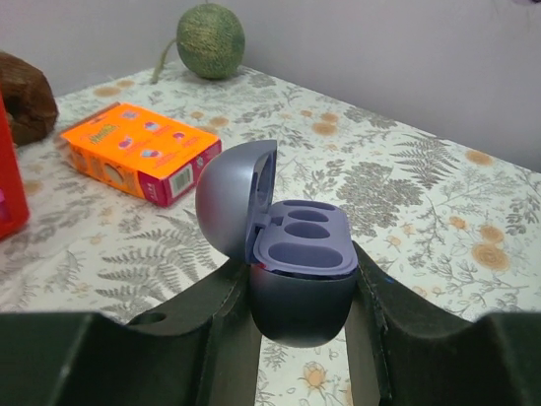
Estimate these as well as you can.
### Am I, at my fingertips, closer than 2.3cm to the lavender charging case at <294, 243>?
No

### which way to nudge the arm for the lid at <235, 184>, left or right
Left

